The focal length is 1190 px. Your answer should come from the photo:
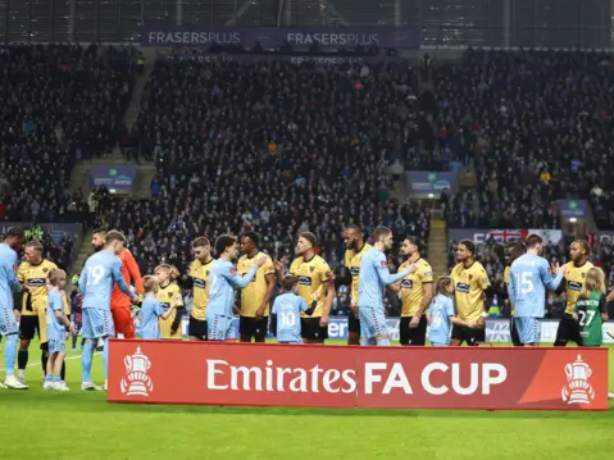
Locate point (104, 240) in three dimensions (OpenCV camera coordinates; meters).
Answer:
(-2.98, 0.15, 17.67)

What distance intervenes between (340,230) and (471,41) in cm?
1805

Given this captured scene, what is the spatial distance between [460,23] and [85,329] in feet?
137

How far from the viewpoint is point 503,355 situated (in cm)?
1479

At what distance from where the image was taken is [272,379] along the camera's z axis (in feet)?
49.2

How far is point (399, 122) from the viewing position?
163ft

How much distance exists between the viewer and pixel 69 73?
2076 inches

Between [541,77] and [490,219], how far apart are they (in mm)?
12045

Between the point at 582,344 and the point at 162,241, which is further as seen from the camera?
the point at 162,241

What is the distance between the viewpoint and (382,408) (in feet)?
49.1

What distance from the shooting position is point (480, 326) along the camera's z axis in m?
18.3

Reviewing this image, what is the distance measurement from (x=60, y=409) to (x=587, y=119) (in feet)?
127

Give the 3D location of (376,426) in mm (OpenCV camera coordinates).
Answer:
(777, 2202, 13372)

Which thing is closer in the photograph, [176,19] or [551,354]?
[551,354]

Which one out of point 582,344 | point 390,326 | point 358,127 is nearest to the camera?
point 582,344

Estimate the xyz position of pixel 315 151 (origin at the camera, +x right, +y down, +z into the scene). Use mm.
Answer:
(355, -3088, 47109)

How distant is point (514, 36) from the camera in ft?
185

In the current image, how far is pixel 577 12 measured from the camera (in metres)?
56.3

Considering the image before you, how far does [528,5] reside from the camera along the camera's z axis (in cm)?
5639

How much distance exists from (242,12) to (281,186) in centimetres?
1425

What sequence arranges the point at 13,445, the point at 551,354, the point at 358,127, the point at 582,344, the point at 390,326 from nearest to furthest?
the point at 13,445
the point at 551,354
the point at 582,344
the point at 390,326
the point at 358,127

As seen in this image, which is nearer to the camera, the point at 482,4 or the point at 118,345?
the point at 118,345

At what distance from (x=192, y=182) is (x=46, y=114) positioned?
9.19m
